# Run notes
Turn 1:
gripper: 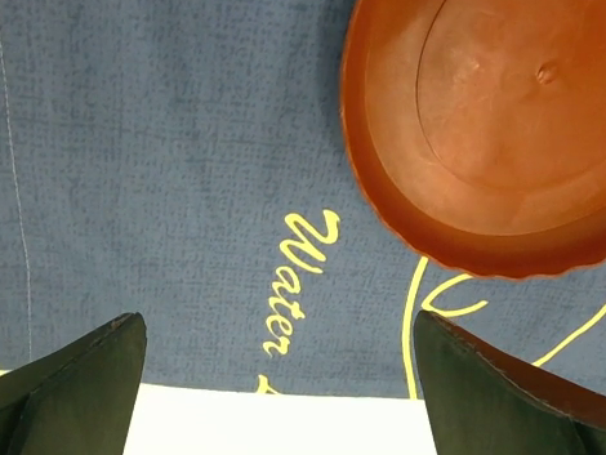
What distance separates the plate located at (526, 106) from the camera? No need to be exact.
215 mm.
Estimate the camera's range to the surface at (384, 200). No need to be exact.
220 mm.
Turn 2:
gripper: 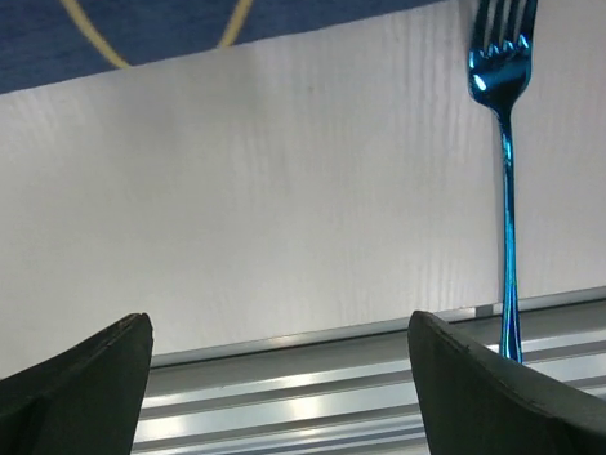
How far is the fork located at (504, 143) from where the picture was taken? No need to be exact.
215 mm.
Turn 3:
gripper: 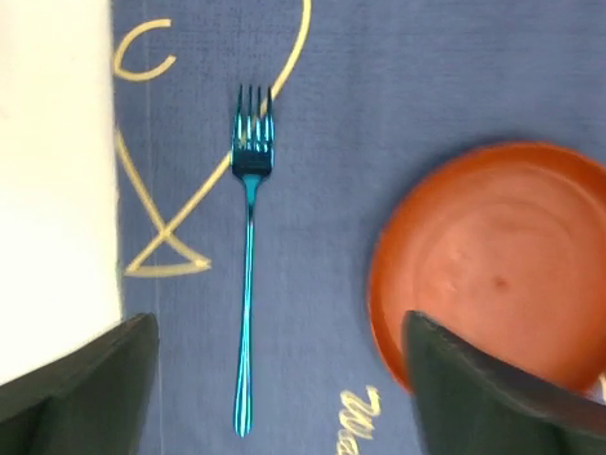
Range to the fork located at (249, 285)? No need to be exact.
303 mm.
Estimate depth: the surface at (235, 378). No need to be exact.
311 mm.
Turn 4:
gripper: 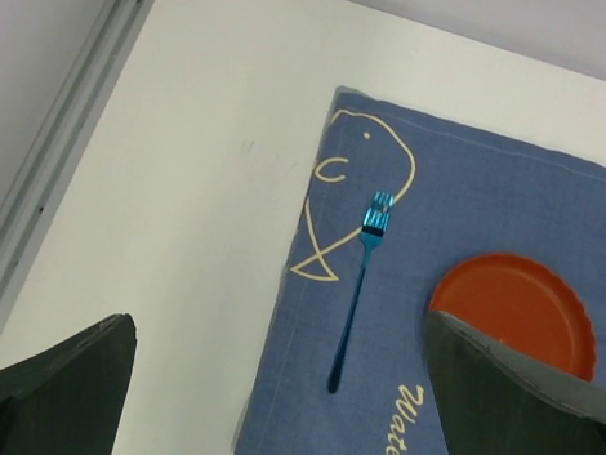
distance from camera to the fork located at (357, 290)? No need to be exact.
514 mm.
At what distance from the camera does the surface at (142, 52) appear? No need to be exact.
584 mm.
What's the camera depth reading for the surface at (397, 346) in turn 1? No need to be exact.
270 mm.
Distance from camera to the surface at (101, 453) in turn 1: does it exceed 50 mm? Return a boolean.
True
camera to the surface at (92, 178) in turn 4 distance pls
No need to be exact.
520 mm.
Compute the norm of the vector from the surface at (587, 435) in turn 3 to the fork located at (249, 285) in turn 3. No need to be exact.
252 mm.
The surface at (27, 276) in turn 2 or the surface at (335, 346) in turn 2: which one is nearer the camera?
The surface at (27, 276) in turn 2.
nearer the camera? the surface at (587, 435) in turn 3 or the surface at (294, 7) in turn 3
The surface at (587, 435) in turn 3.
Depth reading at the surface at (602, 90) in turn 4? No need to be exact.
661 mm.
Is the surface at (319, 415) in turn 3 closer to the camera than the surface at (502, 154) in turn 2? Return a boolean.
False
